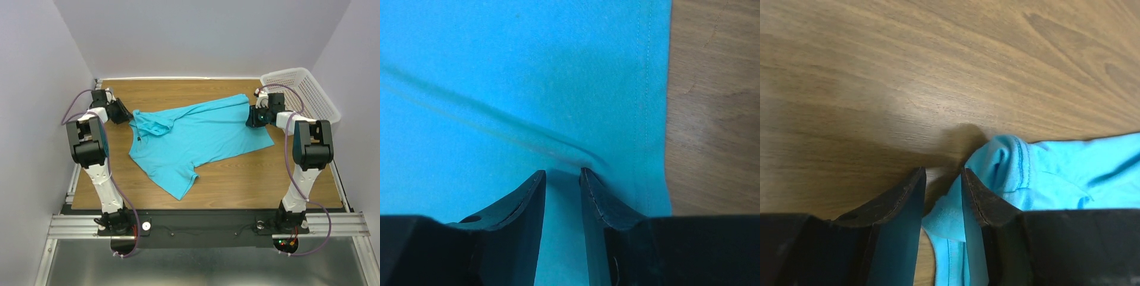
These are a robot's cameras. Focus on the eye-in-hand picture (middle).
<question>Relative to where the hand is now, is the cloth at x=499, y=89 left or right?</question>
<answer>left</answer>
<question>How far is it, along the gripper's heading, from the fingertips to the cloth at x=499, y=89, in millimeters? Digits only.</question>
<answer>47</answer>
